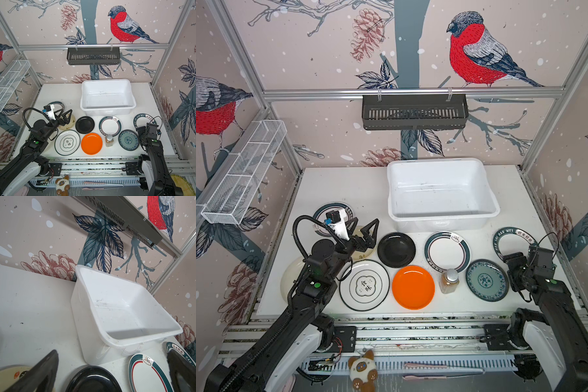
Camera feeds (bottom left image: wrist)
sideways and up-down end effector shift to the cream plate @ <7, 375> ... Left 200 millimetres; down 142 millimetres.
the black plate @ <93, 380> sideways distance from gripper ... Left 45 millimetres.
the black plate @ <93, 380> distance along gripper axis ... 94 millimetres.
required vertical end effector shift to the black plate @ <93, 380>, wrist frame ... Down 225 millimetres.
camera depth of the cream plate @ <7, 375> ... 211 millimetres.
